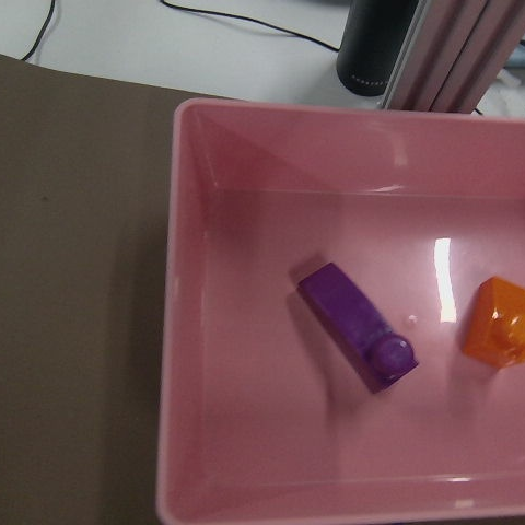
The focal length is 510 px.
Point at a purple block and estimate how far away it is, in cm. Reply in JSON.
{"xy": [347, 312], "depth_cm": 34.5}
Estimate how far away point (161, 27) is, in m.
0.57
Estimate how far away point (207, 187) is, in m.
0.38
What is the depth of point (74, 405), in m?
0.34
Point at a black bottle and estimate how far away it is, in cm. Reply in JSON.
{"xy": [378, 22], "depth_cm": 47.6}
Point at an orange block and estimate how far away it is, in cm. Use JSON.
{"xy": [504, 328], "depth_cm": 34.2}
